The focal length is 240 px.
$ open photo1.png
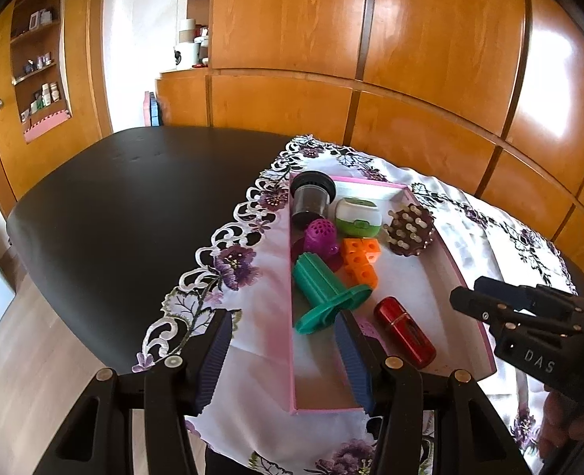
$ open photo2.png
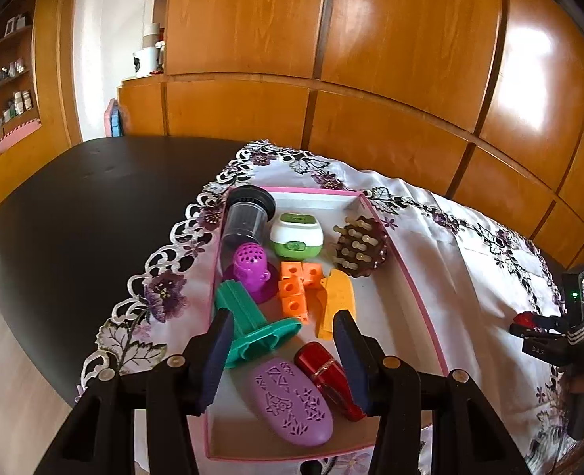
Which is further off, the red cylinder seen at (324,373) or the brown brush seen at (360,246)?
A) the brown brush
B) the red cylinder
A
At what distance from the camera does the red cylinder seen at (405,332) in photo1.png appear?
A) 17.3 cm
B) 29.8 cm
A
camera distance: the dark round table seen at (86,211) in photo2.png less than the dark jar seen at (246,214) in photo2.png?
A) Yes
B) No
B
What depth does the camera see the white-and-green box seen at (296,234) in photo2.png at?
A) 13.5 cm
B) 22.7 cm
B
